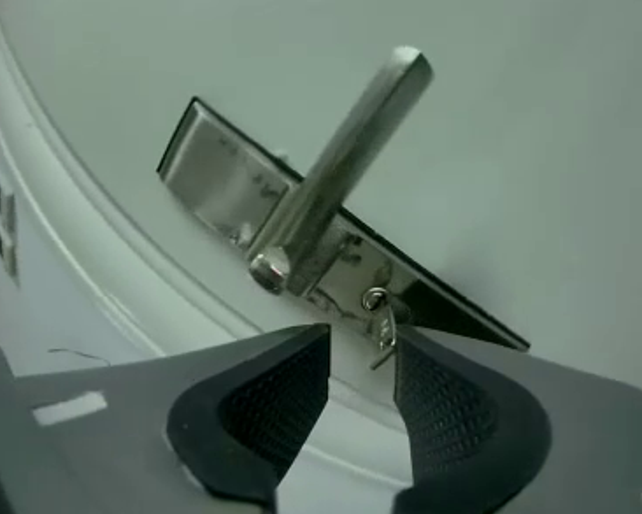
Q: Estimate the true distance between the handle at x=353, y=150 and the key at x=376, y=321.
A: 13.1 cm.
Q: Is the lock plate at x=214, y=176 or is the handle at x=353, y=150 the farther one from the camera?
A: The lock plate.
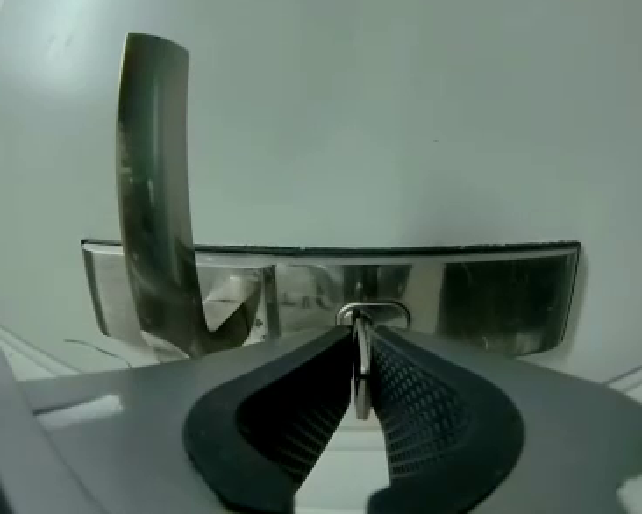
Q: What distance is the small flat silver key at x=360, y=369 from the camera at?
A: 10.8 cm.
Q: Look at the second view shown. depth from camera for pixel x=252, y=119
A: 12.7 cm.
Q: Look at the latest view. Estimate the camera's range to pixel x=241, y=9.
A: 11.0 cm.
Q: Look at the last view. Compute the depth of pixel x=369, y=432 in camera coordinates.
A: 17.8 cm.
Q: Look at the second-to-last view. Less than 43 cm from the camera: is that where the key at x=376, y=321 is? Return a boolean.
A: True
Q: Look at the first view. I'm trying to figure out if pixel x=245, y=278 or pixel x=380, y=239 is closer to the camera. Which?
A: Pixel x=380, y=239.
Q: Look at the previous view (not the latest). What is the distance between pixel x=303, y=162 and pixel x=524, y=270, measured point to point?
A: 17.5 cm.
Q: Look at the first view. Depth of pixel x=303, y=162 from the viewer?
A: 16.7 cm.
